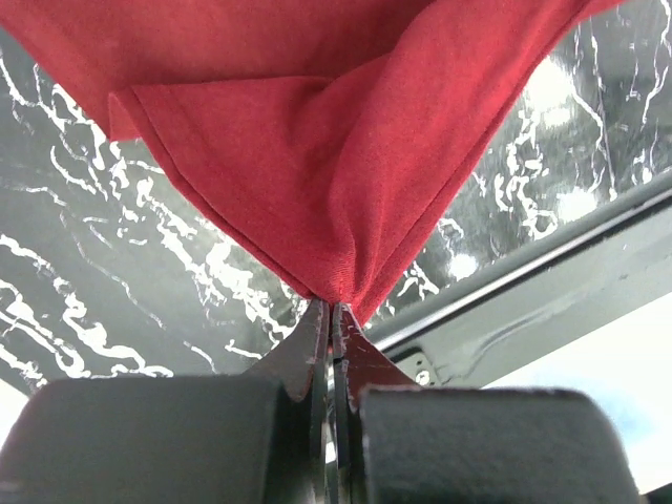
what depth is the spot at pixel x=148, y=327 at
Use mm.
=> roughly 375 millimetres
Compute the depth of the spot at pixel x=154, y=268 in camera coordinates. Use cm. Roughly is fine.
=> roughly 35 centimetres
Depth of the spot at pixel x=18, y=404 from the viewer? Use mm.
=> roughly 393 millimetres
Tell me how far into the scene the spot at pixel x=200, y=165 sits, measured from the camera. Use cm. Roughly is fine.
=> roughly 26 centimetres
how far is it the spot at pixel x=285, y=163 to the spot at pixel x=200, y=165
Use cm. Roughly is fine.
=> roughly 5 centimetres
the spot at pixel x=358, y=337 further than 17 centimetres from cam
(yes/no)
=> no
